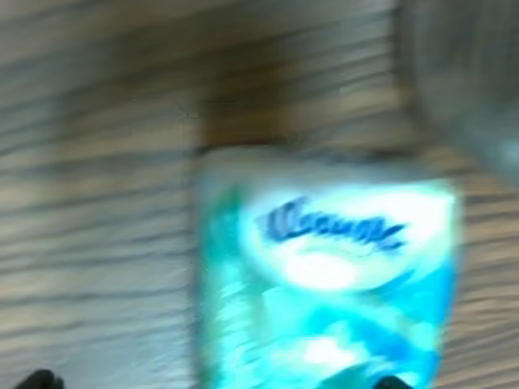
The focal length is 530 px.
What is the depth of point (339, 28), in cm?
11.5
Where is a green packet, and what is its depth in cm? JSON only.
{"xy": [327, 227], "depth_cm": 10.5}
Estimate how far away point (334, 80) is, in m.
0.119
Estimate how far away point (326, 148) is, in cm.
12.5
